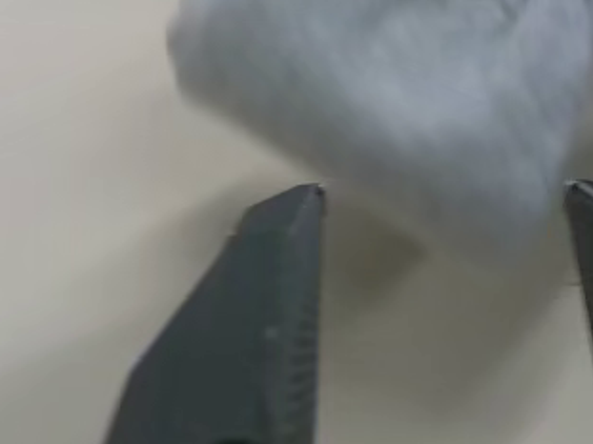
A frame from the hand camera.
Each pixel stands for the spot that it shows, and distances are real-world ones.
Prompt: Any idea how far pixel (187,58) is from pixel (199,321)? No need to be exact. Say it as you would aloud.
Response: nine centimetres

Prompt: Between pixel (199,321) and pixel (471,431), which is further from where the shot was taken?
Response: pixel (471,431)

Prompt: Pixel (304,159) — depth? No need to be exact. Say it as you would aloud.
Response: fifteen centimetres

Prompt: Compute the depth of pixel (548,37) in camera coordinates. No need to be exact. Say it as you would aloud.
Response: sixteen centimetres

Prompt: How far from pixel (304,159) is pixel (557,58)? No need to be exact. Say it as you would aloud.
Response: six centimetres

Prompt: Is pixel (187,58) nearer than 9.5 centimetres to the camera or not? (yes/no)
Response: no

